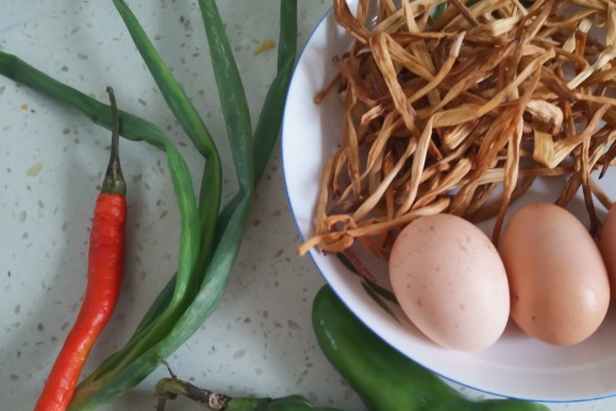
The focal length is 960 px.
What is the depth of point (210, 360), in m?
0.401
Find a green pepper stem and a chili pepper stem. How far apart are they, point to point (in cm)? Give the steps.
Green pepper stem: pixel (189, 393), depth ≈ 37.5 cm
Chili pepper stem: pixel (115, 161), depth ≈ 40.1 cm
Gap in the image plane ≈ 9.9 cm
Depth gap = 40.1 - 37.5 = 2.6 cm
Total distance = √(gap in the image plane² + depth gap²) = √(9.9² + 2.6²) = 10.2 cm
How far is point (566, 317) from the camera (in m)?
0.354
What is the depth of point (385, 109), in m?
0.388
